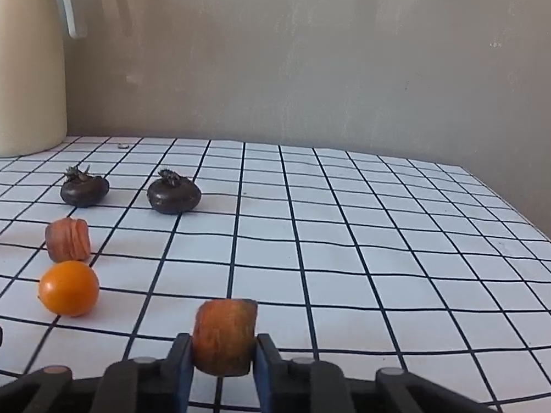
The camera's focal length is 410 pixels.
1. check: width of the dark wrinkled fruit near (173, 194) < 10 cm? Answer in JSON.
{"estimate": true}
2. The cream thermos jug and the small orange fruit near (70, 285): which is further from the camera? Answer in JSON.
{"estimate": "cream thermos jug"}
3. What depth does the camera see the dark wrinkled fruit near (173, 194) at in centimetres? Answer in JSON.
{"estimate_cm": 33.1}
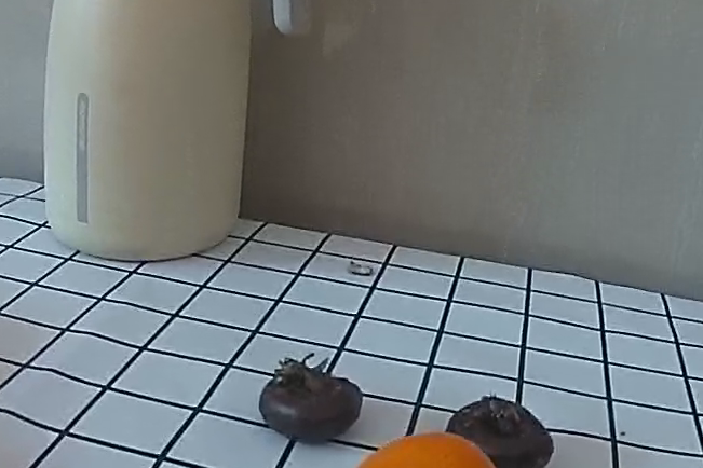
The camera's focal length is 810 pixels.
4. The dark wrinkled fruit near (312, 408) and the cream thermos jug: which is further from the camera? Answer in JSON.
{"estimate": "cream thermos jug"}
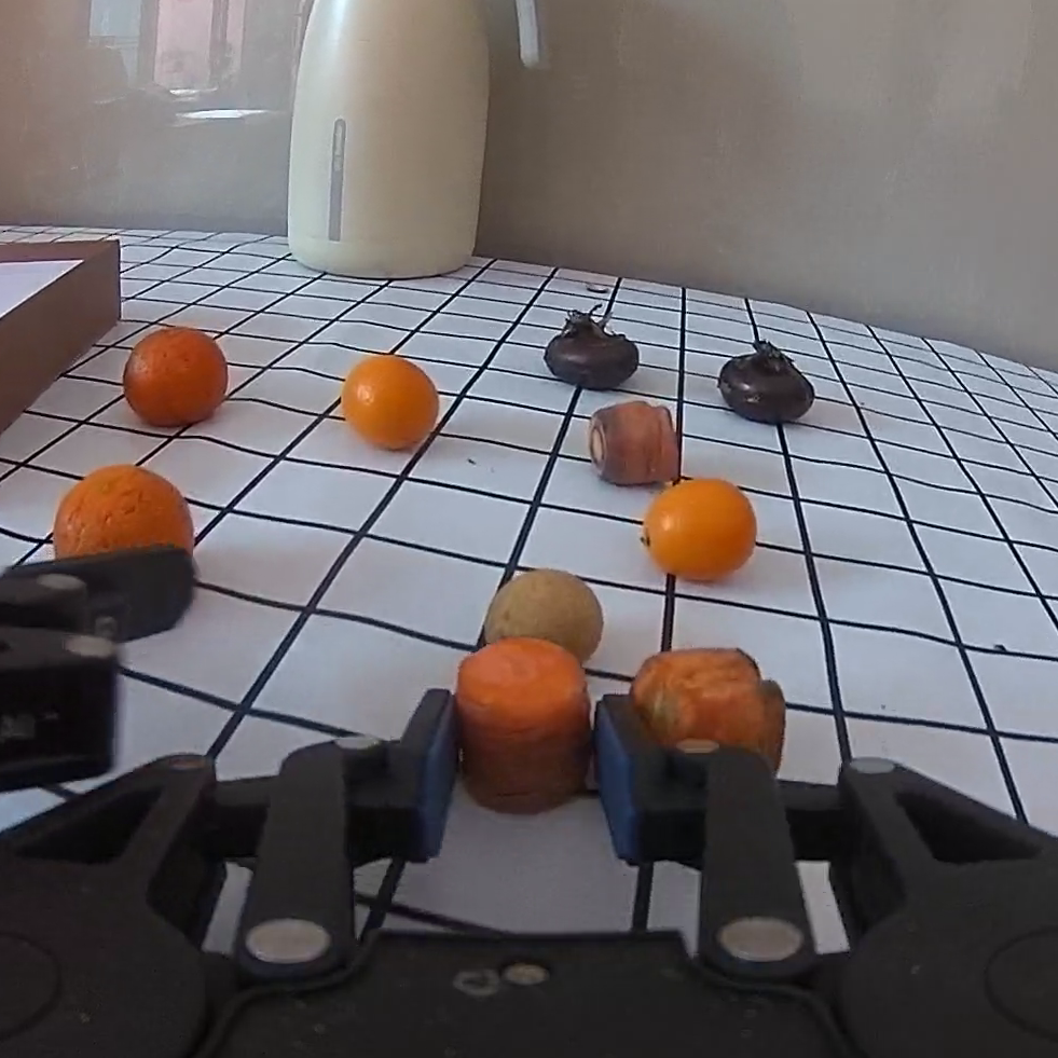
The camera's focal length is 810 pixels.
5. The jug and the orange near (699, 525): which is further from the camera? Answer in JSON.
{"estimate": "jug"}
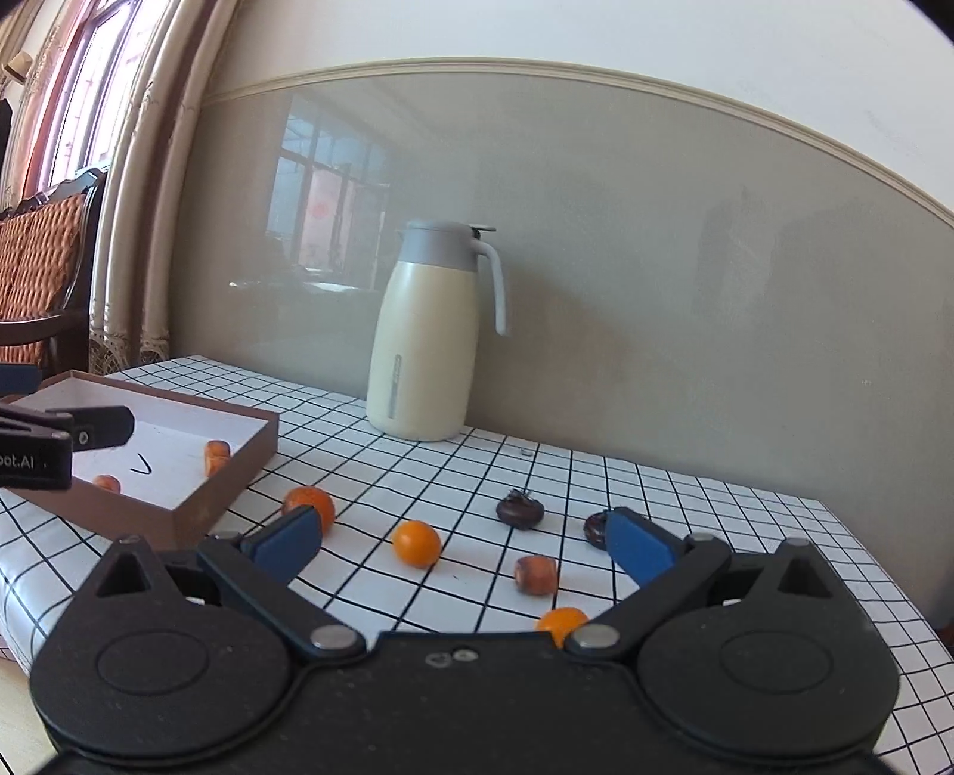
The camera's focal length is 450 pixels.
6. The cream thermos jug and the small orange fruit near (415, 542): which is further from the camera? Answer in JSON.
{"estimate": "cream thermos jug"}
